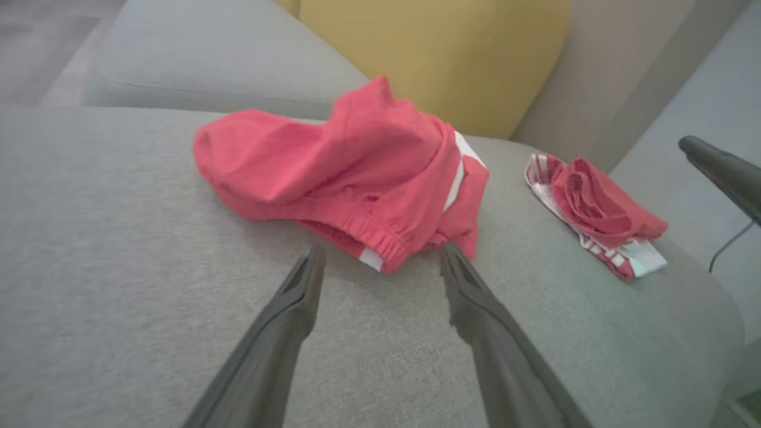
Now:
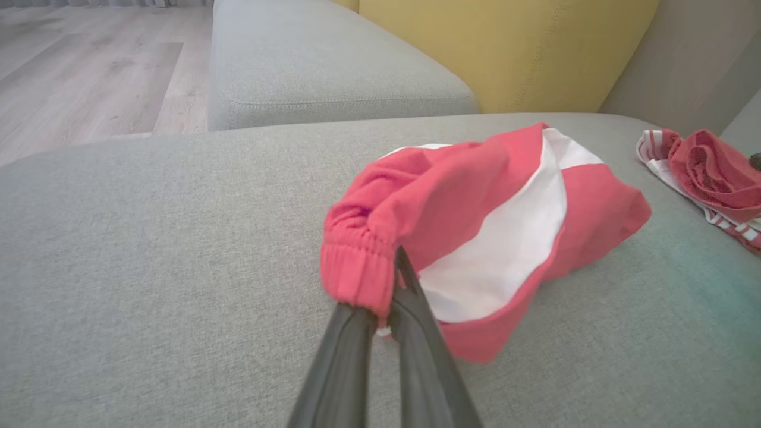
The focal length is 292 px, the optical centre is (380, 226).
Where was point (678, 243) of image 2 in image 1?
[547, 266]
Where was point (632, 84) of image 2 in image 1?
[538, 118]
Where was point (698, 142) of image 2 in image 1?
[576, 169]
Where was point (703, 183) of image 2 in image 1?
[579, 209]
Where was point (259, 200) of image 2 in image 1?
[53, 187]
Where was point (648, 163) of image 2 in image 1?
[533, 186]
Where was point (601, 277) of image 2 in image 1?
hidden
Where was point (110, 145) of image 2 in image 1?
out of view
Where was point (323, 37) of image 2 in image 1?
[240, 28]
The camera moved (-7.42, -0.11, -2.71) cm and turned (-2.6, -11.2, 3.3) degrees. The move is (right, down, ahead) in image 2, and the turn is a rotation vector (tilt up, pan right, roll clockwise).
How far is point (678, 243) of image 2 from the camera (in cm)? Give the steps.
In image 1: (547, 266)
Lens distortion: too large to triangulate
Depth by eye ~ 26.3 cm
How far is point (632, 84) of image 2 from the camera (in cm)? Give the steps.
In image 1: (538, 118)
Lens distortion: too large to triangulate
Depth by eye ~ 66.9 cm
